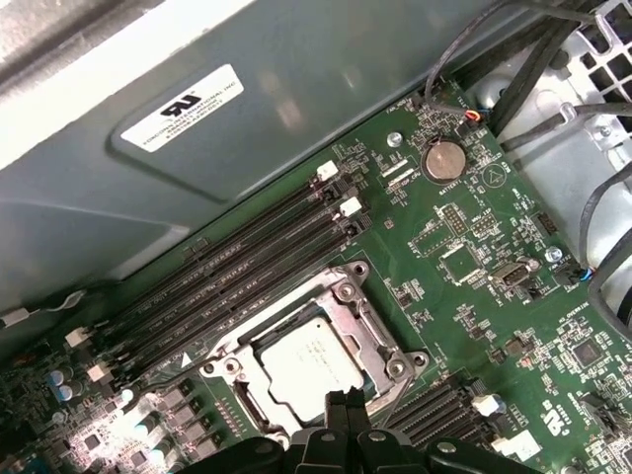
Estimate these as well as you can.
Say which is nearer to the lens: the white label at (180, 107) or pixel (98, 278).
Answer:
the white label at (180, 107)
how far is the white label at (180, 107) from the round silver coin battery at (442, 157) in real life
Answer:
142 mm
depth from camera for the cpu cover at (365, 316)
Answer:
195 mm
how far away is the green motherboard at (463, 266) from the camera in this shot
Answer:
201 mm
